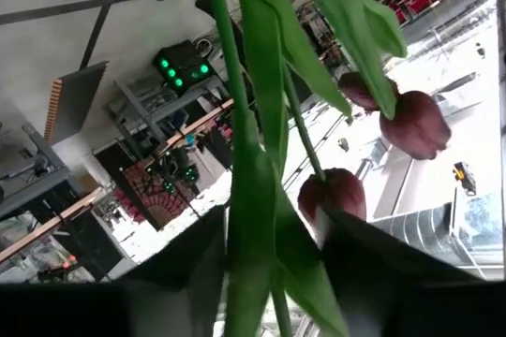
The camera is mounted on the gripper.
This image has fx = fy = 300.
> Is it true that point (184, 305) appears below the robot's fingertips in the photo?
Yes.
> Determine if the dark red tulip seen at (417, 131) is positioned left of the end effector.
No
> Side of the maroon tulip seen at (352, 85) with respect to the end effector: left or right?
Compared with the jaws, the maroon tulip seen at (352, 85) is off to the right.
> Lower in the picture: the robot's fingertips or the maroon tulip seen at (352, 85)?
The robot's fingertips are lower in the picture.
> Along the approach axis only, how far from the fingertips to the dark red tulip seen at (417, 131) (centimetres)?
Along where the gripper points, the separation between its tips and the dark red tulip seen at (417, 131) is 7.1 cm.
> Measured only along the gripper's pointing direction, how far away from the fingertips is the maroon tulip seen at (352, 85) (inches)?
Depth-wise, along the approach, the maroon tulip seen at (352, 85) lies in front of the fingers by 3.6 in.
